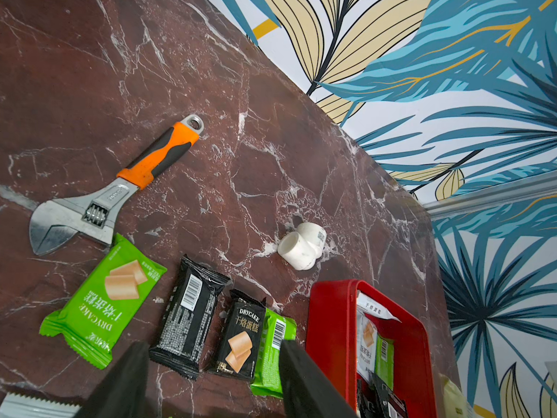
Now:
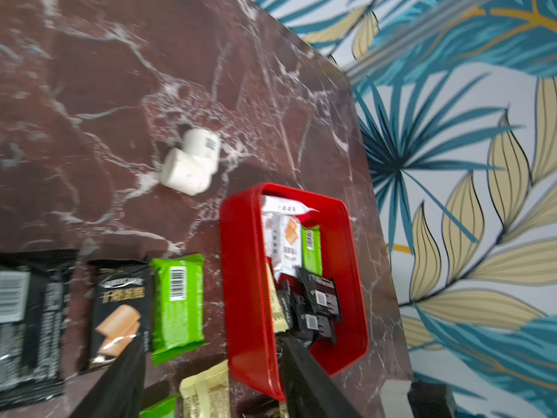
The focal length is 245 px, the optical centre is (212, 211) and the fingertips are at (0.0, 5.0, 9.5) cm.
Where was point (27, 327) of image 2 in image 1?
[194, 318]
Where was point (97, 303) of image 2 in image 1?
[232, 322]
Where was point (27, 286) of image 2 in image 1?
[200, 290]
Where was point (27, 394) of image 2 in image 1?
[181, 367]
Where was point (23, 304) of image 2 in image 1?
[196, 301]
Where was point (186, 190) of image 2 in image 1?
[296, 264]
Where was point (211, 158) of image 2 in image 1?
[320, 247]
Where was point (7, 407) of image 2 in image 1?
[171, 367]
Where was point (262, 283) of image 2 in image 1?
[349, 367]
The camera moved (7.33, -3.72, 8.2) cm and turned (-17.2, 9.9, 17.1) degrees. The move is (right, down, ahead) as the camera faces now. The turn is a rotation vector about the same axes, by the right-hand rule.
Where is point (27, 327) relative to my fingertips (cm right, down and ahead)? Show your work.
In image 1: (194, 318)
Lens distortion: small
Without the rotation = (194, 318) rotated by (17.2, -9.9, -17.1) degrees = (174, 247)
Disparity in x = 174 - 27 = 147 px
Pixels from centre = 174 - 212 = -38 px
Depth = (focal length × move right - pixels from centre × move ahead) / disparity = (245 × 7.33 - (-38) × 8.2) / 147 = (1795.85 - (-311.6)) / 147 = 2107.45 / 147 = 14.3 cm
Right of the camera ≈ -10.8 cm
Down from the camera ≈ 6.4 cm
From the fingertips = (right, down, depth) - fingertips = (-10.8, 6.4, 14.3) - (0.0, 5.0, 9.5) = (-10.8, 1.4, 4.8) cm
Between the fingers? no
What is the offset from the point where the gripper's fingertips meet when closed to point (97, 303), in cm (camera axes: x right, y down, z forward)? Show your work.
In image 1: (232, 322)
Lens distortion: small
Without the rotation = (232, 322) rotated by (17.2, -9.9, -17.1) degrees = (209, 239)
Disparity in x = 209 - 97 = 112 px
Pixels from centre = 209 - 212 = -3 px
Depth = (focal length × move right - pixels from centre × move ahead) / disparity = (245 × 7.33 - (-3) × 8.2) / 112 = (1795.85 - (-24.6)) / 112 = 1820.45 / 112 = 16.3 cm
Right of the camera ≈ -7.6 cm
Down from the camera ≈ 5.7 cm
From the fingertips = (right, down, depth) - fingertips = (-7.6, 5.7, 16.3) - (0.0, 5.0, 9.5) = (-7.6, 0.7, 6.8) cm
Between the fingers? no
